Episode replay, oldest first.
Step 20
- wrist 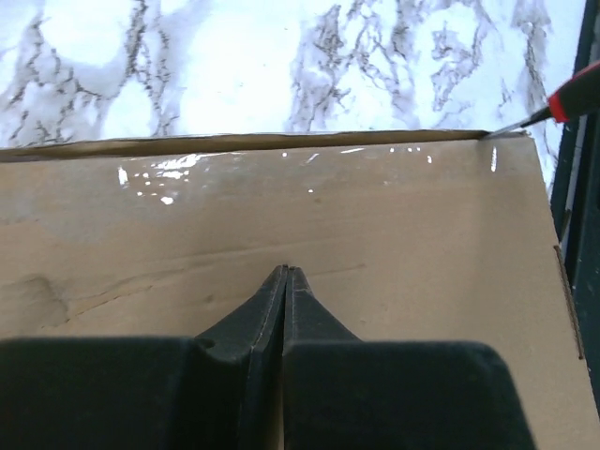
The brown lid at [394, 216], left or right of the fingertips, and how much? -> 1.9 in to the right.
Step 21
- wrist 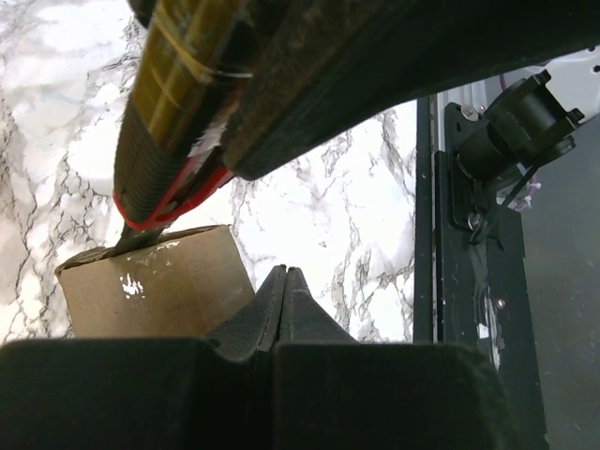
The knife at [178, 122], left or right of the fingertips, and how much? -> 0.5 in to the left.
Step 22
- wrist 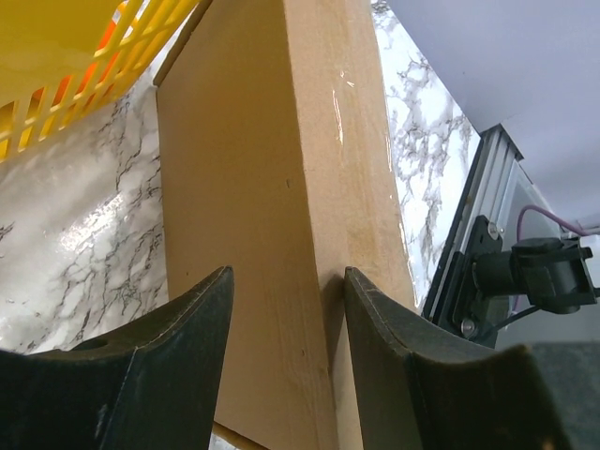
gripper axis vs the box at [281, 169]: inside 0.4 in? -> Nope.
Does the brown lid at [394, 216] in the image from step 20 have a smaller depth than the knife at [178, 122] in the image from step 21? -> Nope.
